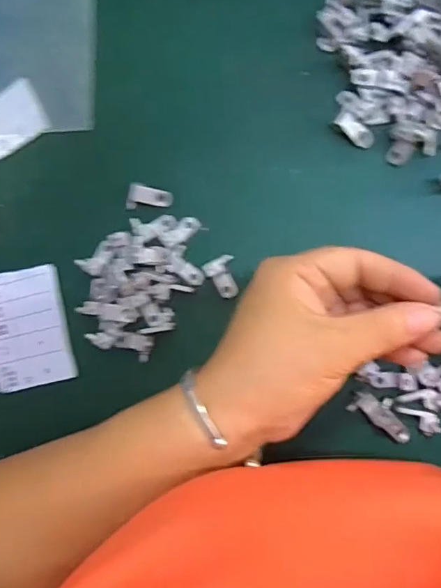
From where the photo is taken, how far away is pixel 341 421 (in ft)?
0.969

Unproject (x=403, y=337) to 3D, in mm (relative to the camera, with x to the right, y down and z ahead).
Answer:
(84, 20, 225)

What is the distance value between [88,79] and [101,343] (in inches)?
6.78

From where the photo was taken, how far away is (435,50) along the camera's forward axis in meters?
0.277

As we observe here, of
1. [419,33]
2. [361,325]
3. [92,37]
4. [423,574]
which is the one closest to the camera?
[423,574]

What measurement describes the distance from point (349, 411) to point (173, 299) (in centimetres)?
12.6

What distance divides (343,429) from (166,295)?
0.134 meters

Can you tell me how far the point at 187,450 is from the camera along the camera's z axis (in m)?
0.223

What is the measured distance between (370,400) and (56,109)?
0.889 ft

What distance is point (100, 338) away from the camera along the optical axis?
0.316 meters

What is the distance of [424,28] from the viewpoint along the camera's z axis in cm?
27.6

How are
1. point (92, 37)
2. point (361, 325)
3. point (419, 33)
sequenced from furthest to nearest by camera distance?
point (92, 37)
point (419, 33)
point (361, 325)

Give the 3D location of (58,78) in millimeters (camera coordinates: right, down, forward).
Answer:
(-107, -142, 330)

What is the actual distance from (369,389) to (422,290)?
0.275ft

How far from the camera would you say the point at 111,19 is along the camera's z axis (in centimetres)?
32.5

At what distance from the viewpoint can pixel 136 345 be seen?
31.3 cm

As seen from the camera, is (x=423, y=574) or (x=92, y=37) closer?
(x=423, y=574)

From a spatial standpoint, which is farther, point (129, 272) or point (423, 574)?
point (129, 272)

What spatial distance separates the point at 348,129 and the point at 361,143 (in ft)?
0.039

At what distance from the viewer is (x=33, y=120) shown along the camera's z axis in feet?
1.093

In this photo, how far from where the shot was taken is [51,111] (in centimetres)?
33.0

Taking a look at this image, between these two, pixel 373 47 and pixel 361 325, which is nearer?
pixel 361 325

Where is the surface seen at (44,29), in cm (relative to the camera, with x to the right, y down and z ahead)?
(-11.7, -17.5, 33.2)
